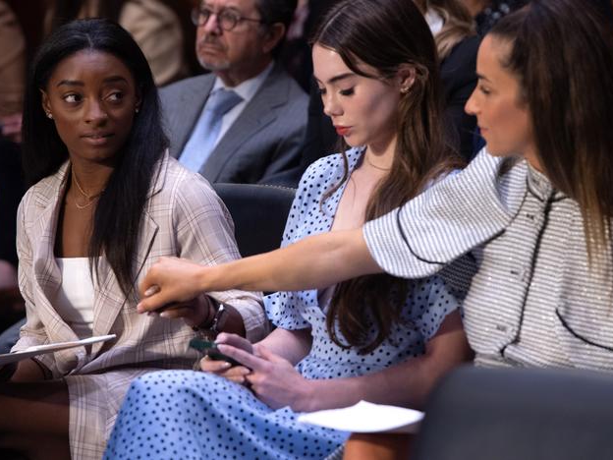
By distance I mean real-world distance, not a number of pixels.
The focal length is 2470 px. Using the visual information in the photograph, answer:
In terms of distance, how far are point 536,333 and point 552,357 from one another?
0.16 ft

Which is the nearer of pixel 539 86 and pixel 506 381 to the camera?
pixel 506 381

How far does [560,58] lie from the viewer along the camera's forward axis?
11.9 ft

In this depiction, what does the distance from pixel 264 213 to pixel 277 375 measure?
132 centimetres

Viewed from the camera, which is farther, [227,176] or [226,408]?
[227,176]

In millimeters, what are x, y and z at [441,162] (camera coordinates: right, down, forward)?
(235, -117, 4304)

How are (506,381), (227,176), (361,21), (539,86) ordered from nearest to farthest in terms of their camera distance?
1. (506,381)
2. (539,86)
3. (361,21)
4. (227,176)

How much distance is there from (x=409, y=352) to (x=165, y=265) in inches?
19.5

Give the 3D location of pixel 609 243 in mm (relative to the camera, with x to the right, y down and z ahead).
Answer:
(446, 20, 3635)

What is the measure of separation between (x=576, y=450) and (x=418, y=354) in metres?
1.91

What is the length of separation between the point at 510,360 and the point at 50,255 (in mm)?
1268

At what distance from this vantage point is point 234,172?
699 centimetres

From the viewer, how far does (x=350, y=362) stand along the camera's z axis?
14.2 ft

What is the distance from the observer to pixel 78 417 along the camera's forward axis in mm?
4385

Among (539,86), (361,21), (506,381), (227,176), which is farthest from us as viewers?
(227,176)

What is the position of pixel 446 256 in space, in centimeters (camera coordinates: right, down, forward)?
(22, 4, 381)

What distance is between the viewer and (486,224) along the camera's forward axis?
12.7ft

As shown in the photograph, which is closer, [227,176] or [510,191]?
[510,191]

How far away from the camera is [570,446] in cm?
239

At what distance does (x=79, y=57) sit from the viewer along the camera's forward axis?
15.7 feet

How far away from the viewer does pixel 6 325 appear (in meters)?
7.79

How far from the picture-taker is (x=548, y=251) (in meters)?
3.76

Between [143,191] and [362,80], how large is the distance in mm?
591
